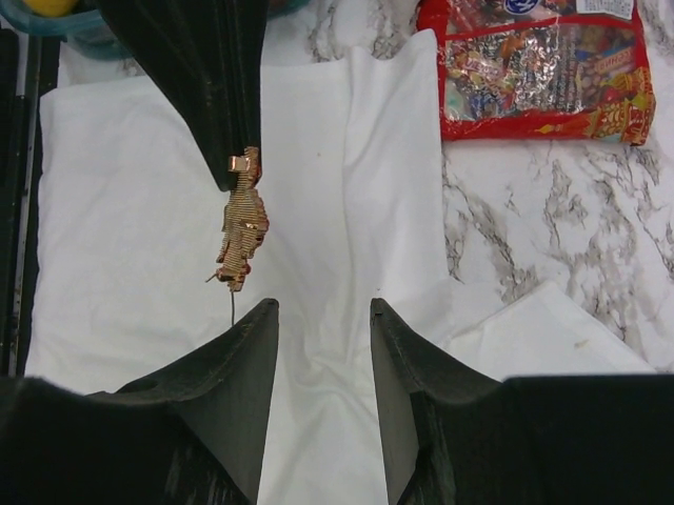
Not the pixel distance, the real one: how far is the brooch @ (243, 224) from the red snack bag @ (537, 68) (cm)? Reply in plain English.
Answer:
Between the brooch @ (243, 224) and the red snack bag @ (537, 68), the distance is 38.8 cm.
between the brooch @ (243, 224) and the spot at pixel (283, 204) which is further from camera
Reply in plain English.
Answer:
Of the brooch @ (243, 224) and the spot at pixel (283, 204), the one with the larger depth is the spot at pixel (283, 204).
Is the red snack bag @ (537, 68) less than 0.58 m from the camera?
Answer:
yes
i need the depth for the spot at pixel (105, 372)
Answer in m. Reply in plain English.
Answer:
Relative to the camera, the spot at pixel (105, 372) sits at a depth of 0.388 m.
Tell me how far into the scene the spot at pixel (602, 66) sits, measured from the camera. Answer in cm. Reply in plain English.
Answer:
The camera is separated from the spot at pixel (602, 66) by 39.1 cm.
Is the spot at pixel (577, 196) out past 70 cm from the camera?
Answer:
no
